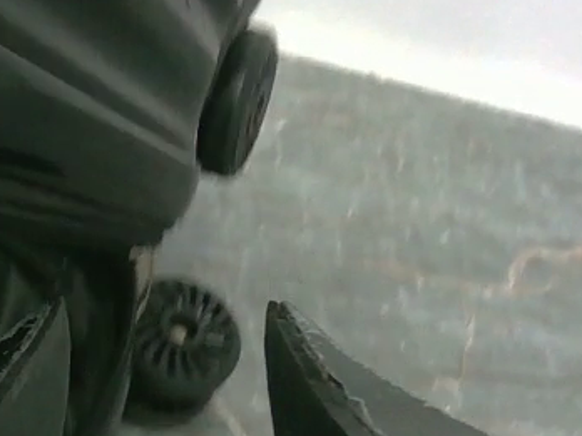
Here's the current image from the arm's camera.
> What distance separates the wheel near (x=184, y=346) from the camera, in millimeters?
around 291 mm
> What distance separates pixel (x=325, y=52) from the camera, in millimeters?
around 538 mm
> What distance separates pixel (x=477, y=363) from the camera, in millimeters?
around 359 mm
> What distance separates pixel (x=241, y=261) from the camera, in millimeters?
around 376 mm
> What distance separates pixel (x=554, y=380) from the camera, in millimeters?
around 362 mm
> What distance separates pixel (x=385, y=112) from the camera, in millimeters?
around 499 mm
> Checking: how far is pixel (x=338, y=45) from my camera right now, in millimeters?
around 540 mm
